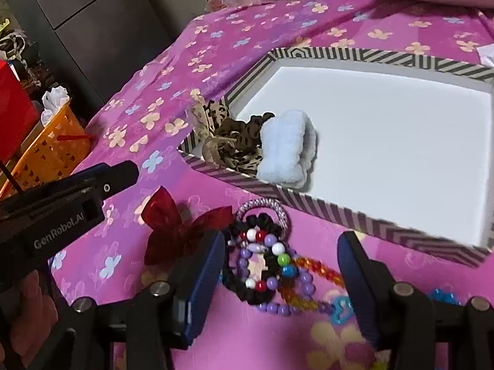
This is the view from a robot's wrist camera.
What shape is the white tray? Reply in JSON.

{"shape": "rectangular"}

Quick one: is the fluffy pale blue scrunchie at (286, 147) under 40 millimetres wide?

No.

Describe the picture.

A black gripper reaches over a pile of hair ties and beads on a purple floral cloth, beside a white tray with a striped rim holding a few fabric hair accessories.

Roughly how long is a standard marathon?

About 42 kilometres

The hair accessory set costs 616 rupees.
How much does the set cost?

The set costs 616 rupees.

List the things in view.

There is a white tray with a striped rim, some scrunchies, a dark red bow, colourful beads, a floral cloth, an orange basket and a black gripper.

